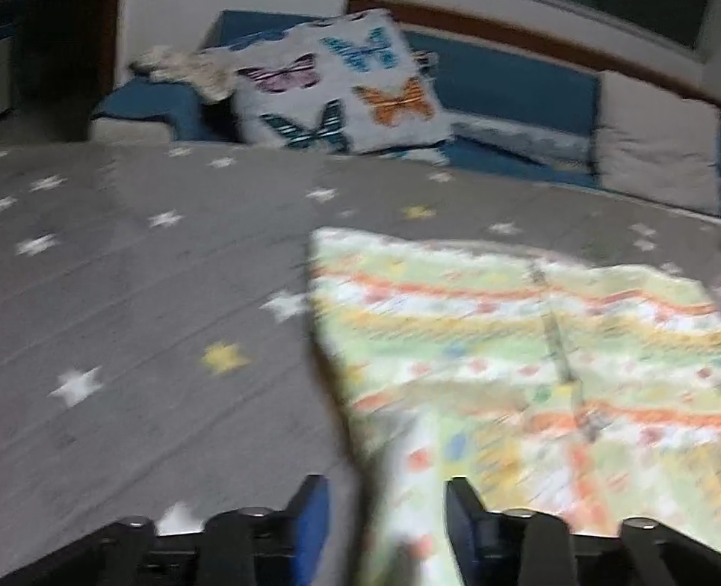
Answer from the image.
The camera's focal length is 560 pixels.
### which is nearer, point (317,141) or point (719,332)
The closer one is point (719,332).

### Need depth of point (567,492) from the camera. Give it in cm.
The camera is 21.7 centimetres from point (567,492).

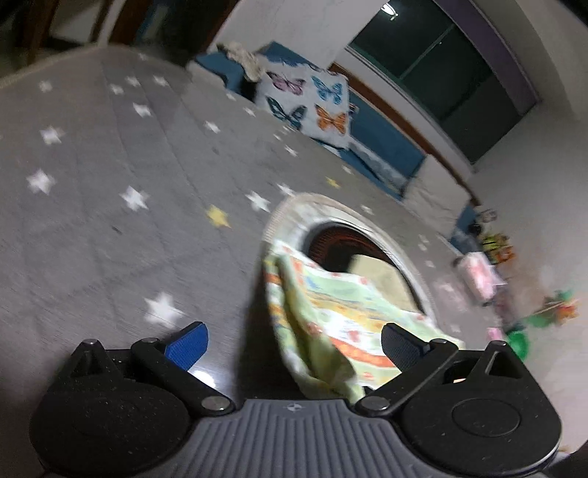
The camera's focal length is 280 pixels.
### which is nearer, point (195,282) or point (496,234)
The closer one is point (195,282).

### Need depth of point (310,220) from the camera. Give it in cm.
The camera is 33.7 centimetres from point (310,220).

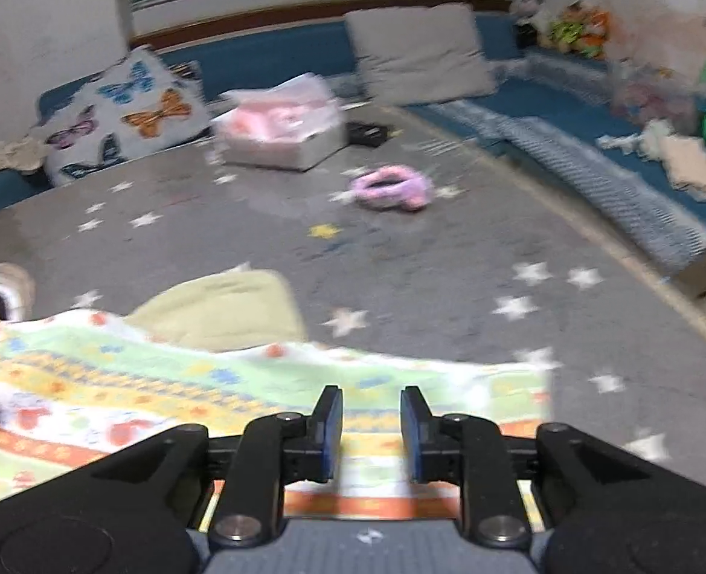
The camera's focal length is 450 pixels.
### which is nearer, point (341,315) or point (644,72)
The closer one is point (341,315).

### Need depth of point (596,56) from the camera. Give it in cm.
The camera is 164.8 centimetres from point (596,56).

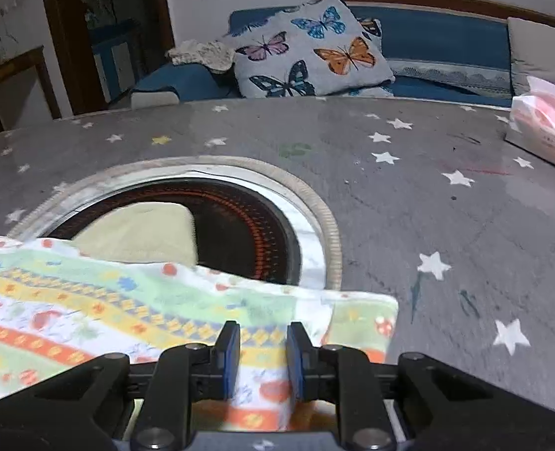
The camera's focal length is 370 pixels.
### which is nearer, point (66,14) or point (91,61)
The closer one is point (66,14).

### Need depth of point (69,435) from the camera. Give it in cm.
The camera is 4.8 centimetres from point (69,435).

